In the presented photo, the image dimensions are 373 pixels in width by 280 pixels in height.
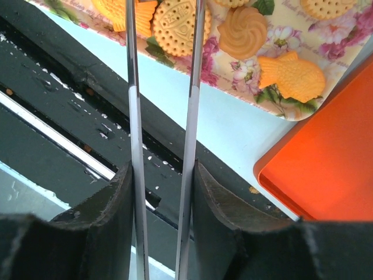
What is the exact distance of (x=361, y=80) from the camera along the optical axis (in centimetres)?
24.7

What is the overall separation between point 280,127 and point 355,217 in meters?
0.160

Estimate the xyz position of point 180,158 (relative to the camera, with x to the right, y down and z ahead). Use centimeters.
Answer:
(-0.7, 2.0, 28.0)

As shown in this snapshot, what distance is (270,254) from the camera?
0.047 m

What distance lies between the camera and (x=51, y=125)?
0.821 ft

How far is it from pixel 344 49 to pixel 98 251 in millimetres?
254

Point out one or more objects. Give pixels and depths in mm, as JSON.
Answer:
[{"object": "black rail", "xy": [34, 116], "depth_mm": 243}]

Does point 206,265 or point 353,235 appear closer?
point 353,235

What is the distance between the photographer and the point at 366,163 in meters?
0.286

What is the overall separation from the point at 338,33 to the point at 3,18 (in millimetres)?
299

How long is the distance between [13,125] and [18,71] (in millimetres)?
55

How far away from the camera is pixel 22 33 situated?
8.66 inches

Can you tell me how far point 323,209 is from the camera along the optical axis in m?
0.309

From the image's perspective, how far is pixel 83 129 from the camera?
25.1cm

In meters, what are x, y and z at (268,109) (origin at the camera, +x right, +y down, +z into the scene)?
(0.075, -0.028, 0.238)

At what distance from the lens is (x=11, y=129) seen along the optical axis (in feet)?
0.797

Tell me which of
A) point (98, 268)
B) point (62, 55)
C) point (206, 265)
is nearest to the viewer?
point (98, 268)
